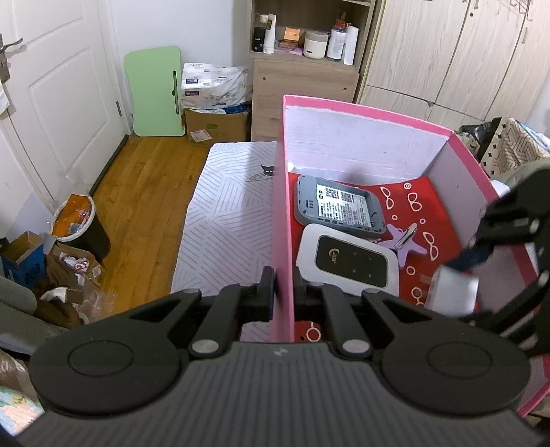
* **the spot at (182, 90) camera distance (m):** 1.086
* **direct distance the charger at (452, 292)–the spot at (98, 100) (m):** 1.633
* **farther object (the spot at (150, 132) | the charger at (452, 292)):** spot at (150, 132)
* **Distance (the spot at (450, 294), the spot at (150, 132)) (m):** 1.745
* **estimated depth of the spot at (450, 294) (m):** 0.173
* **the spot at (98, 100) depth (from camera) (m):** 1.071
* **larger camera distance the spot at (320, 134) or the spot at (394, 294):** spot at (320, 134)
